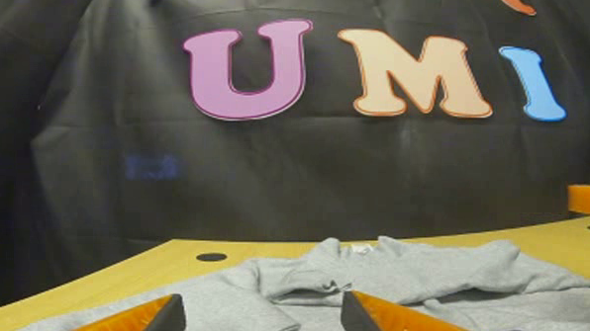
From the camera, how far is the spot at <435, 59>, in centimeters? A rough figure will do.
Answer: Approximately 67 centimeters.
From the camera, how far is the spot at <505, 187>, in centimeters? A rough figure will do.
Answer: Approximately 62 centimeters.
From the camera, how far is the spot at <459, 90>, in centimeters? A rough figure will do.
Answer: Approximately 66 centimeters.
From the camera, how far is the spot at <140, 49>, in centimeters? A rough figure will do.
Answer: Approximately 65 centimeters.
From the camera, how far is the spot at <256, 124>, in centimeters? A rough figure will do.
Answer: Approximately 64 centimeters.
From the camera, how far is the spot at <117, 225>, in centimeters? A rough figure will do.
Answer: Approximately 61 centimeters.
